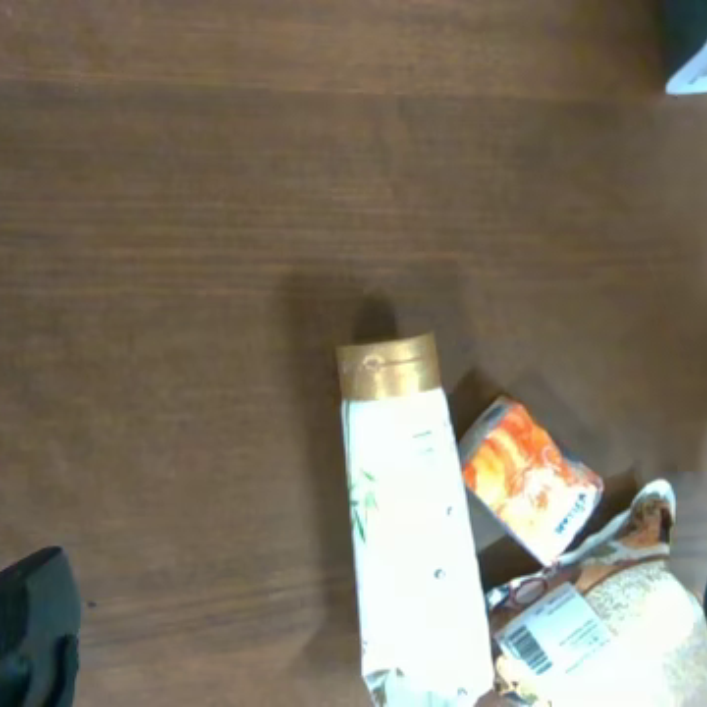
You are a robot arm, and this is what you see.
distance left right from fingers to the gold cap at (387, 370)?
4 mm to the left
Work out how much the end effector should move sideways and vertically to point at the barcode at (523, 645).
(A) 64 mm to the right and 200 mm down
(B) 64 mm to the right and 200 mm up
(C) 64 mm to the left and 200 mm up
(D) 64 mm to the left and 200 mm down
(A)
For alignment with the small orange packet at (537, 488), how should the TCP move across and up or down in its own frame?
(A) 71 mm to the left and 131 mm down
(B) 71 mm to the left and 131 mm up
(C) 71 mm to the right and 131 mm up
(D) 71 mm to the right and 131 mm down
(D)
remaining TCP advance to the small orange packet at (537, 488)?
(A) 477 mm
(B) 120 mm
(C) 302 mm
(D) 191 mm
(D)
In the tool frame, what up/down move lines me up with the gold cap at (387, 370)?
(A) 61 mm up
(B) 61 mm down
(B)
